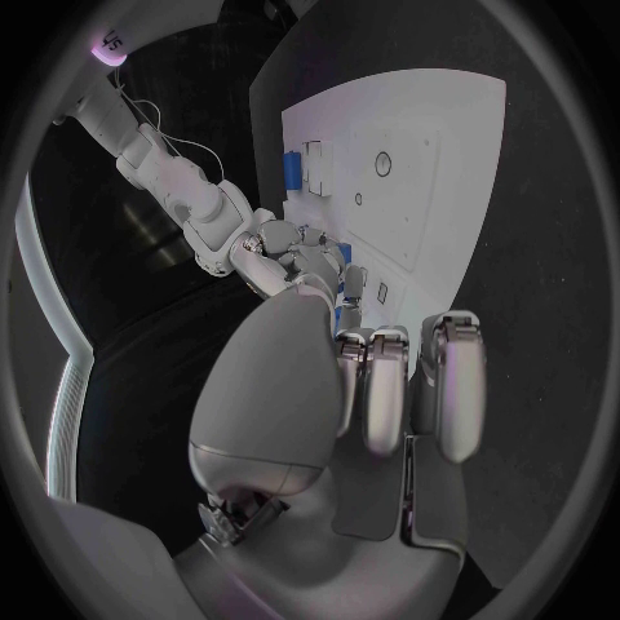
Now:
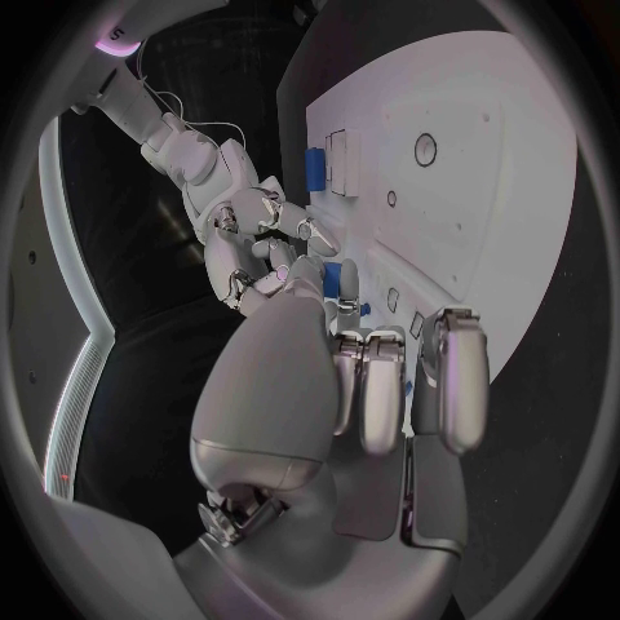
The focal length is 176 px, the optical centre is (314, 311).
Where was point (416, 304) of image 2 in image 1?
[380, 277]
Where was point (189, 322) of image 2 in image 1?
[168, 325]
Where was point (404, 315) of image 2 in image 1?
[372, 287]
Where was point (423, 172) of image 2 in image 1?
[381, 180]
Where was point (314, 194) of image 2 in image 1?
[291, 192]
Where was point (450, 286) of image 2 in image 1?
[403, 261]
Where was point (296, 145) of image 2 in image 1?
[271, 143]
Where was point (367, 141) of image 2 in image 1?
[338, 151]
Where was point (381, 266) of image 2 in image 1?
[352, 251]
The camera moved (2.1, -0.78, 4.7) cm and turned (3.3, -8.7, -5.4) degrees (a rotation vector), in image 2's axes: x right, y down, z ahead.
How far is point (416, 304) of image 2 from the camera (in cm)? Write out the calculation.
In image 1: (380, 277)
Lens distortion: too large to triangulate
Estimated depth ≈ 14.2 cm
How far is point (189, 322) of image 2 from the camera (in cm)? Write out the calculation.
In image 1: (168, 325)
Lens distortion: too large to triangulate
Estimated depth ≈ 94.8 cm
